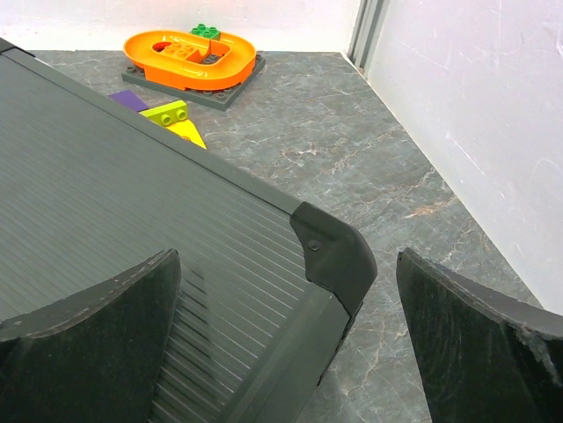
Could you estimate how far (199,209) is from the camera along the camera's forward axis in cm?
18.8

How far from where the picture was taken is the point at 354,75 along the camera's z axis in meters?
0.520

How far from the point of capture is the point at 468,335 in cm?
8.8

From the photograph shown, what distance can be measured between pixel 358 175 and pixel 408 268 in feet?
0.815

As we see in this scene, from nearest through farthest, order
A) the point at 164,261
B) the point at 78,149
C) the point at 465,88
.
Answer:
the point at 164,261 < the point at 78,149 < the point at 465,88

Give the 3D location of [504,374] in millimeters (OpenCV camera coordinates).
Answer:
(44, 32, 73)

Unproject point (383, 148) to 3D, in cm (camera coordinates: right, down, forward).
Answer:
(11.2, -6.8, 41.0)

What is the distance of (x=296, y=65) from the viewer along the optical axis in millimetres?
517

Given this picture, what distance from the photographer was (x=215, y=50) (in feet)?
1.562

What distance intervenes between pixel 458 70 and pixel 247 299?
37.1cm

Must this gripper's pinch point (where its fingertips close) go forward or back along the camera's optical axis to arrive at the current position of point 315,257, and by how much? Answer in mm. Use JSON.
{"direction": "forward", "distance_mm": 24}

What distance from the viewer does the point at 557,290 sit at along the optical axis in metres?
0.309

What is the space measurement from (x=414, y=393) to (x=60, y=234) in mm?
218

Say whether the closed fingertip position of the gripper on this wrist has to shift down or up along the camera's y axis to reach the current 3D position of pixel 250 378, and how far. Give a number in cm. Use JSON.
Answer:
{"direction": "down", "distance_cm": 4.2}

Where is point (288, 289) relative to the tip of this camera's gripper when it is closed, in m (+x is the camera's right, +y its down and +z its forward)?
(0.001, 0.016, 0.012)

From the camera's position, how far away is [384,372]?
0.241 meters

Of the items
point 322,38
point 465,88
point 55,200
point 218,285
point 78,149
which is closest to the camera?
point 218,285

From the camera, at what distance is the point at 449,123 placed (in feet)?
1.381

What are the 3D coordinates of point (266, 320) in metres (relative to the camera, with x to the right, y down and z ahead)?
(-0.006, 0.043, 0.151)

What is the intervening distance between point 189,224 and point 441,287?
11.8cm

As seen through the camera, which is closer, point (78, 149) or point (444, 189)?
point (78, 149)

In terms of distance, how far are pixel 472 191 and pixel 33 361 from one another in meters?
0.413

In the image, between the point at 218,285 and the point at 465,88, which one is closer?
the point at 218,285

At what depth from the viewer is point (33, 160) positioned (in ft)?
0.650

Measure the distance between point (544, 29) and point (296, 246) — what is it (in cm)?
29.8

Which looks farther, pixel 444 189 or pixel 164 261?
pixel 444 189

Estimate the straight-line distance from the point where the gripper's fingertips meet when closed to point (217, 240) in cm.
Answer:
4.2
